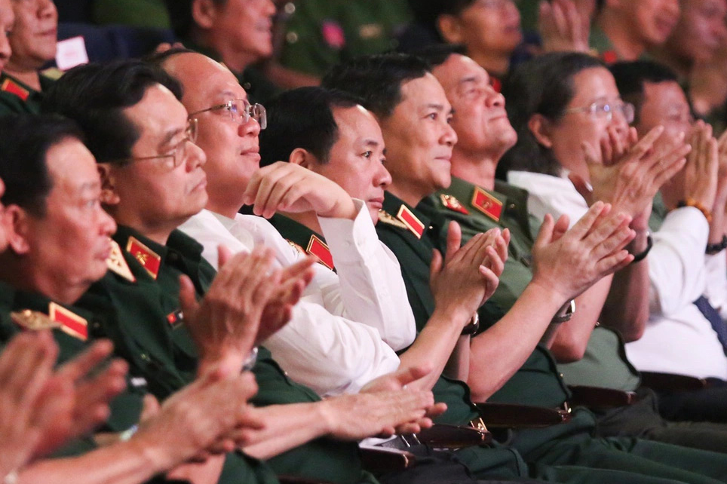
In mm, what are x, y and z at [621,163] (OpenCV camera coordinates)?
(606, -186, 7851)

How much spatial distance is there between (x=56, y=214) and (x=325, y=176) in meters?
1.87

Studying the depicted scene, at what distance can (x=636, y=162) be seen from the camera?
24.7ft

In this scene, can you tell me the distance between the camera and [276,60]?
39.3 ft

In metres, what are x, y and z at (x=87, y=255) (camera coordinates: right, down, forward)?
(-0.44, 0.02, 5.29)

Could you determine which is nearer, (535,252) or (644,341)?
(535,252)

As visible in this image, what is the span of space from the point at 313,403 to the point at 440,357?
654 millimetres

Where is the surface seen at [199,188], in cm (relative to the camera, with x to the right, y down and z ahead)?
(-30, -10, 603)

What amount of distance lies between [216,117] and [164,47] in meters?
2.35

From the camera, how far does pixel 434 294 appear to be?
688 cm

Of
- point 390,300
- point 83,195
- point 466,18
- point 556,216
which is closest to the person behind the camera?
point 83,195

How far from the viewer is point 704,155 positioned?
8.74m

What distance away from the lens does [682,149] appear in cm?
758

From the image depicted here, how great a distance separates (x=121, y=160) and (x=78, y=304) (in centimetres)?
42

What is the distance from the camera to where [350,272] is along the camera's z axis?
6726 mm

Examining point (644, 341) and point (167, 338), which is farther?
point (644, 341)

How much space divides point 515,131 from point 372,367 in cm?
223

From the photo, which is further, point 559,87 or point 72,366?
point 559,87

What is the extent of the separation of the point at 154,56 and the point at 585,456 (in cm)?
136

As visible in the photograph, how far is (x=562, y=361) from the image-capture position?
778cm

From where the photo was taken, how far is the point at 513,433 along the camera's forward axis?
7.59 metres

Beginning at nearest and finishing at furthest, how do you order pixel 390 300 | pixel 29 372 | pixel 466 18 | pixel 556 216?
pixel 29 372 < pixel 390 300 < pixel 556 216 < pixel 466 18

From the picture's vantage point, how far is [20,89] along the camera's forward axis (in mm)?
8574
